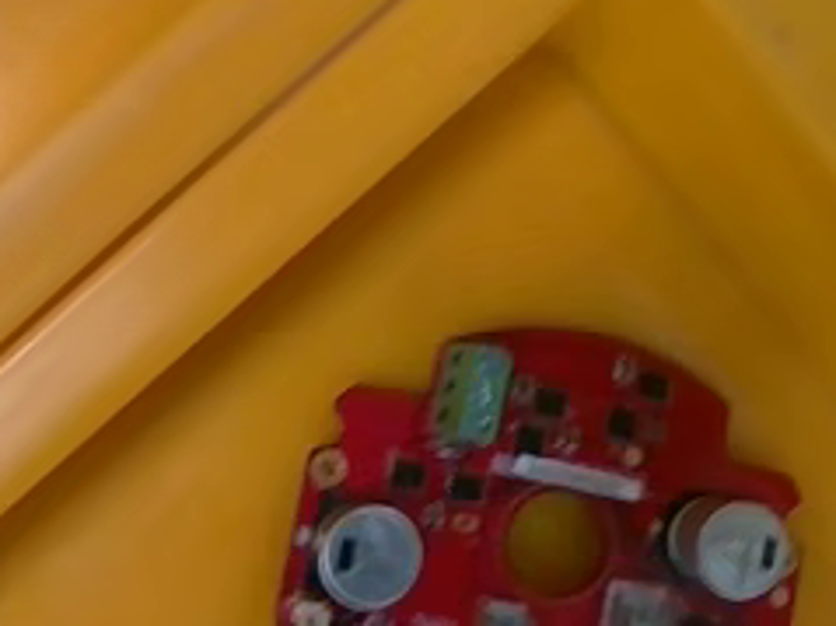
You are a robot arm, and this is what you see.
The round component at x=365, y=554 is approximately seventeen millimetres in width.
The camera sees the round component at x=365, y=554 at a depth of two hundred nineteen millimetres.
